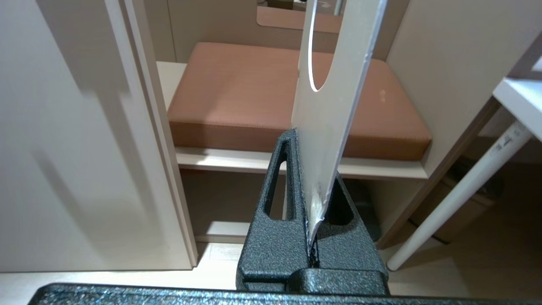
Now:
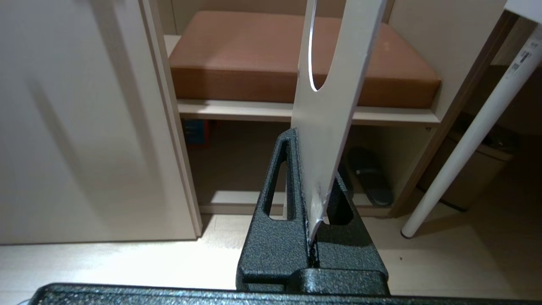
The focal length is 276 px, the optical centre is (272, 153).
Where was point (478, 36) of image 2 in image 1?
[468, 109]
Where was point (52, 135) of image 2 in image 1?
[55, 190]
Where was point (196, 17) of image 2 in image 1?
[196, 51]
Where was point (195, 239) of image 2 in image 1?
[191, 268]
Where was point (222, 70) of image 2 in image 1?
[222, 124]
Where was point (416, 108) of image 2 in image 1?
[406, 161]
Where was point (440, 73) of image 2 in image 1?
[431, 130]
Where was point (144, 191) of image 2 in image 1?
[142, 233]
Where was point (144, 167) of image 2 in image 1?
[143, 215]
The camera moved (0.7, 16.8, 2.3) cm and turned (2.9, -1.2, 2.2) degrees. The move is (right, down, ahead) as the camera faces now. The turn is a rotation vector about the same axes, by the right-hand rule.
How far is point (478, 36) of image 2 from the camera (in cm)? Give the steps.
Same point in image 1: (468, 109)
Lens distortion: small
Without the rotation = (468, 109) rotated by (-2.9, 1.2, -2.2) degrees = (474, 115)
Parallax in y = 115 − 36 = 79 px
Pixels from centre = 115 − 153 = -38 px
Depth = (focal length × move down − pixels from centre × move ahead) ÷ parallax = (276 × 16.8 − (-38) × 2.3) ÷ 79 = (4636.8 − (-87.4)) ÷ 79 = 4724.2 ÷ 79 = 59.8 cm
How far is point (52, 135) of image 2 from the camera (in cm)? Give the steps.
Same point in image 1: (55, 190)
Lens distortion: small
Without the rotation = (55, 190) rotated by (-2.9, 1.2, -2.2) degrees = (64, 212)
Parallax in y = 212 − 135 = 77 px
Pixels from centre = 212 − 153 = 59 px
Depth = (focal length × move down − pixels from centre × move ahead) ÷ parallax = (276 × 16.8 − 59 × 2.3) ÷ 77 = (4636.8 − 135.7) ÷ 77 = 4501.1 ÷ 77 = 58.5 cm
